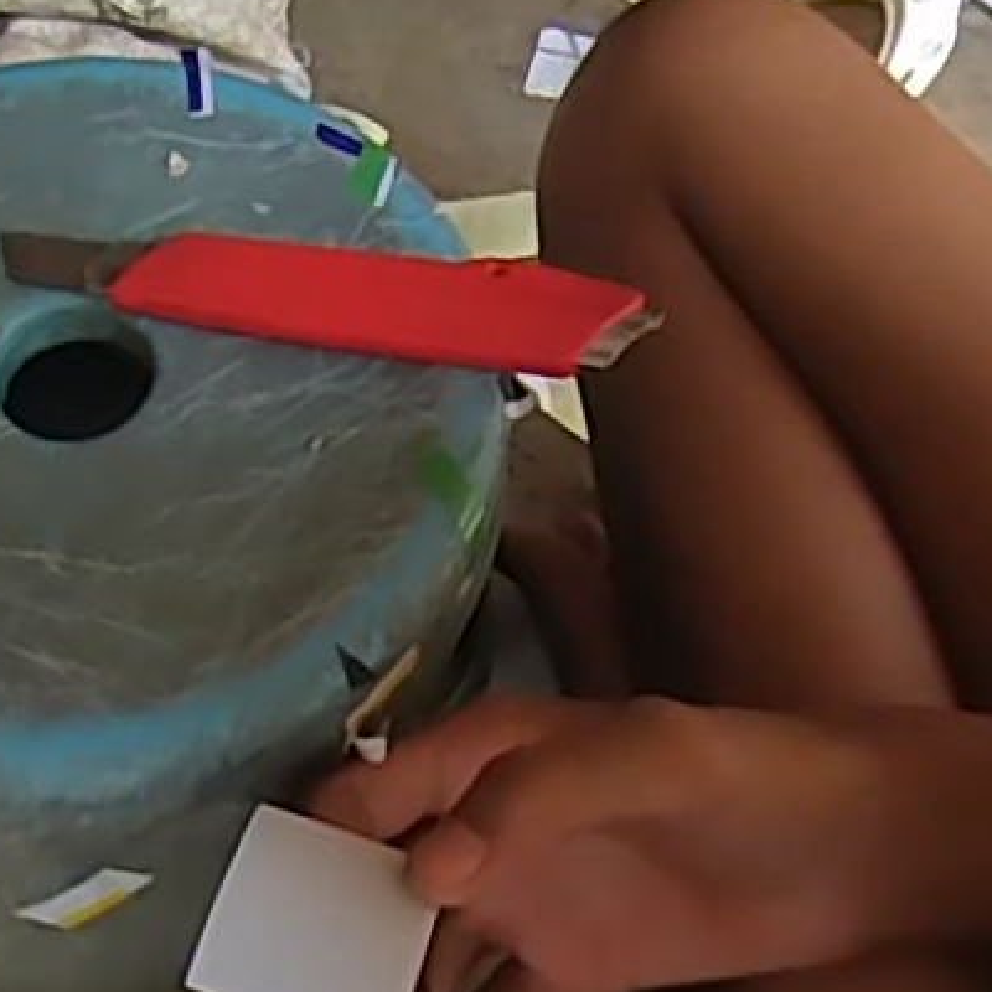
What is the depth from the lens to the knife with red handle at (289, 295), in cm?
39.6
